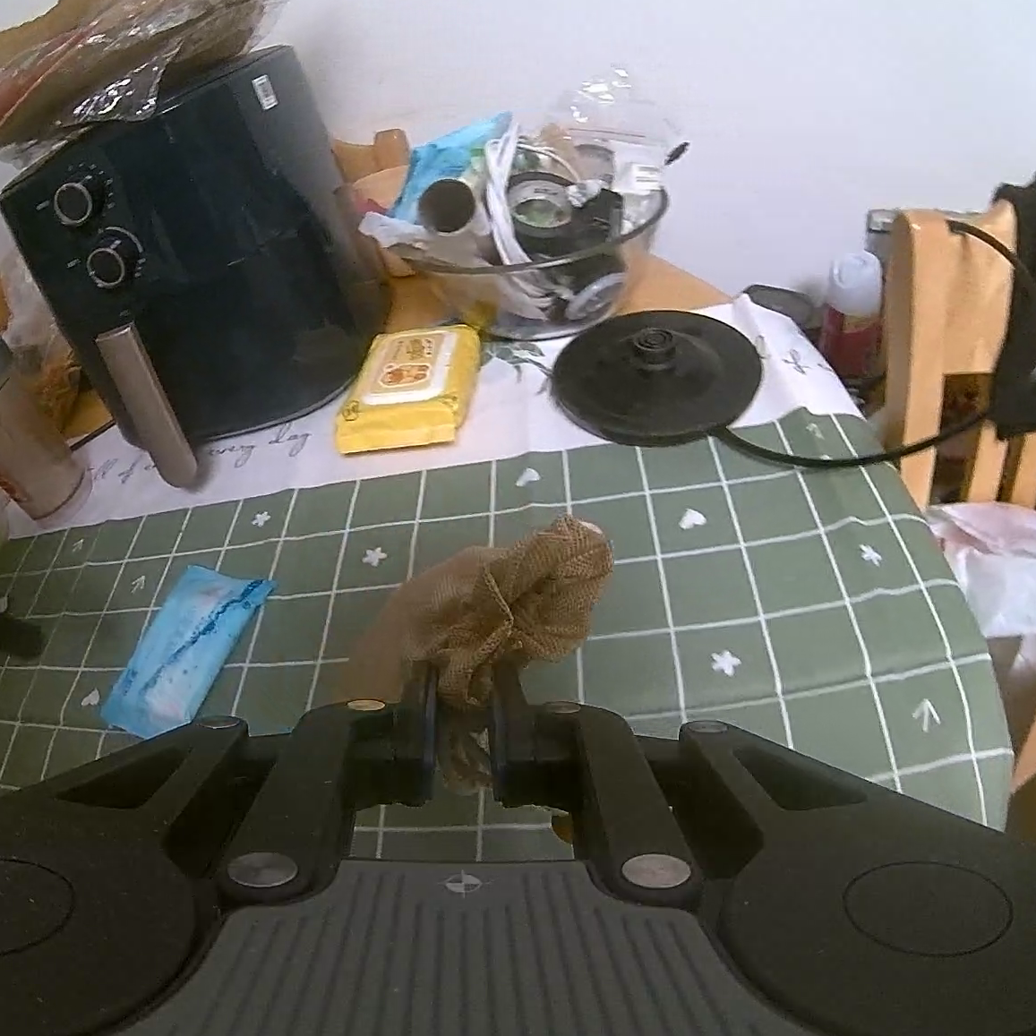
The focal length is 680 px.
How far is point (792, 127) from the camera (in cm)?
60.2
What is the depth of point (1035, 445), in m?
0.366
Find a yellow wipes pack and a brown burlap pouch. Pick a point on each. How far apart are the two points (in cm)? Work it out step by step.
Yellow wipes pack: pixel (407, 389), depth: about 46.4 cm
Brown burlap pouch: pixel (517, 599), depth: about 13.6 cm
Difference across the image: about 11.8 cm
Depth difference = 46.4 - 13.6 = 32.8 cm
Distance = sqrt(difference across the image^2 + depth difference^2) = sqrt(11.8^2 + 32.8^2) = 34.9 cm
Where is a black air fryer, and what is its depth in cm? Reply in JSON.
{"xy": [194, 279], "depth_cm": 43.3}
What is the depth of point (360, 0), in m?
0.553
